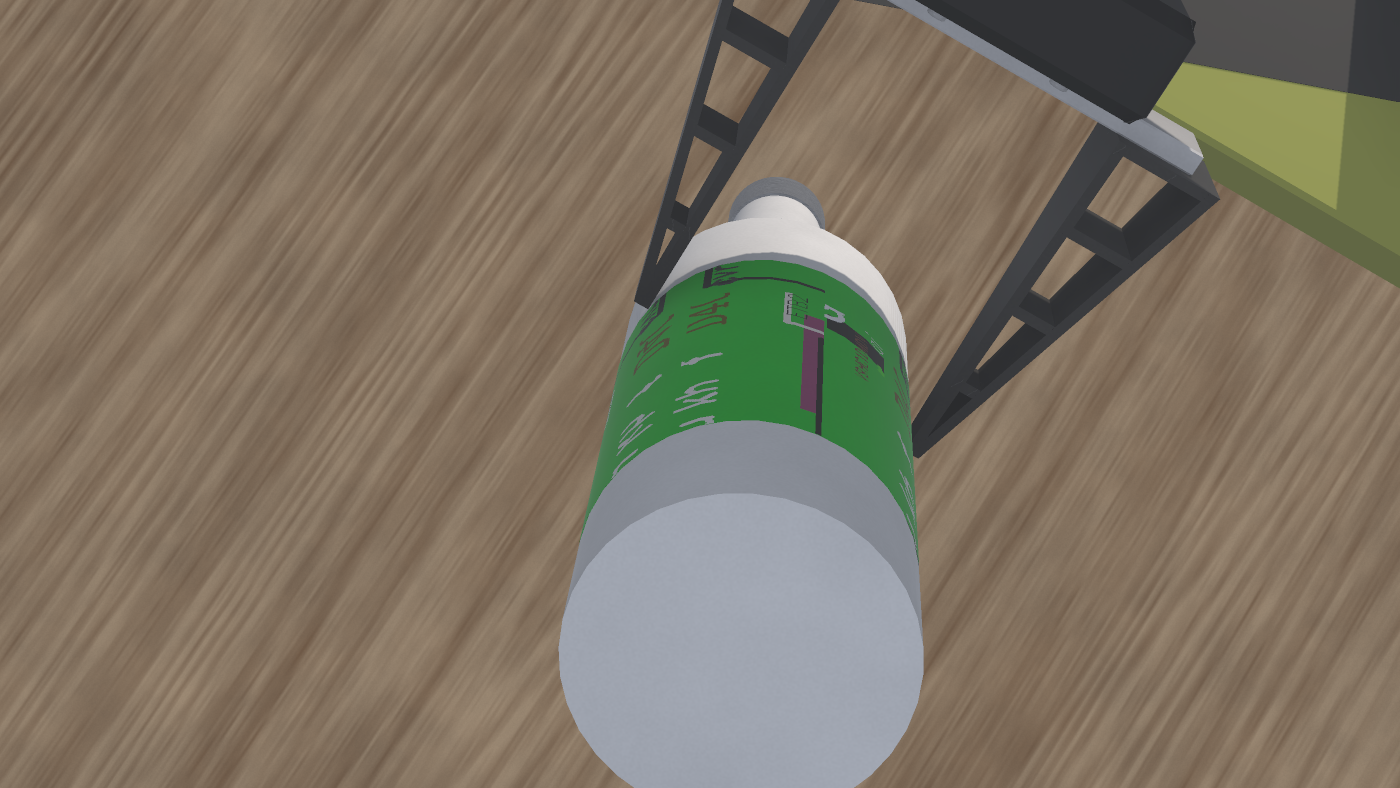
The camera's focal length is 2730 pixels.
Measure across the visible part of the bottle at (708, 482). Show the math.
Real size: about 7.3 cm
Endpoints: (593, 482), (914, 482)
Size in the image = 914 - 593 = 321 px
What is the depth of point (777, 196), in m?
0.826
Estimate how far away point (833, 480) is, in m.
0.573
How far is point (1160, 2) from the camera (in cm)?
64.1
